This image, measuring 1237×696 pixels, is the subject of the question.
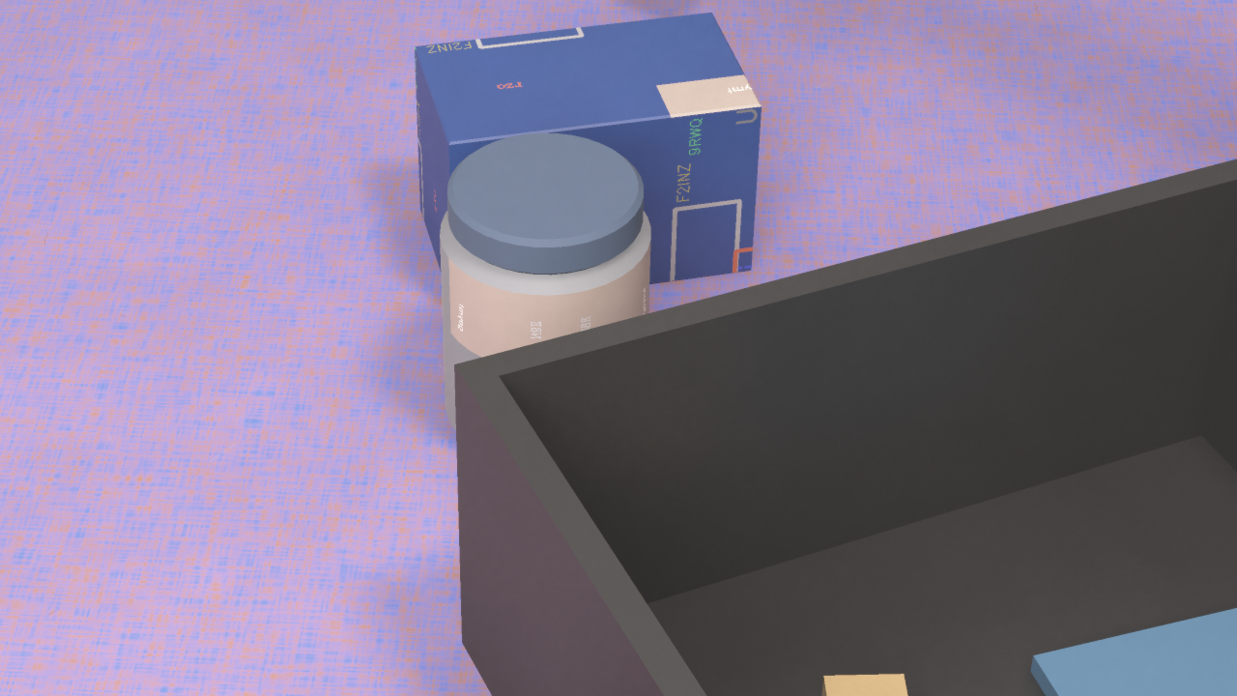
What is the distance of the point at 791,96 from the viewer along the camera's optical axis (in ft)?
3.737

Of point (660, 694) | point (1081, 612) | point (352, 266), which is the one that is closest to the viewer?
point (660, 694)

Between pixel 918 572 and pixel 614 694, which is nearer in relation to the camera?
pixel 614 694

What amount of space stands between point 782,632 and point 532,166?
0.606ft

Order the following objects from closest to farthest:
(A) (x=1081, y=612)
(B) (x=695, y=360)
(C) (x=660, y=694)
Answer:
(C) (x=660, y=694), (B) (x=695, y=360), (A) (x=1081, y=612)

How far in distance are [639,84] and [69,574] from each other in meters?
0.287

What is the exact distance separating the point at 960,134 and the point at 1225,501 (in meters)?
0.249

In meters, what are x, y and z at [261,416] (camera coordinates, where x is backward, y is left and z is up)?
(-0.962, 0.133, -0.025)

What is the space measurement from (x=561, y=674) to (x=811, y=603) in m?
0.140

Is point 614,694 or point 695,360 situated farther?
point 695,360

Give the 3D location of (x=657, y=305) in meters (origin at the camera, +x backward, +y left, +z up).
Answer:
(-1.019, -0.015, 0.017)

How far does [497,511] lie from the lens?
31.19 inches

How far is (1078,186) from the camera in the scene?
108.9 centimetres

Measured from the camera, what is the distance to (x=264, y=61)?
1.153 m

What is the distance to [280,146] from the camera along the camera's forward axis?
110.1cm

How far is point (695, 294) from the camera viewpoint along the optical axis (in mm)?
1025

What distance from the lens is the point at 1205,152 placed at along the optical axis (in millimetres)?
1110

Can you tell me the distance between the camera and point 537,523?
75.6 centimetres

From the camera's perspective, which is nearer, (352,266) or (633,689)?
(633,689)

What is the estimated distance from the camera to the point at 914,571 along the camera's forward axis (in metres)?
0.897

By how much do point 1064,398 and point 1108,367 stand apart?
0.063ft

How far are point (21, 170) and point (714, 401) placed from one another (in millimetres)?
384

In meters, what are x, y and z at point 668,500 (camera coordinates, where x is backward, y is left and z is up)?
(-0.857, -0.016, -0.050)
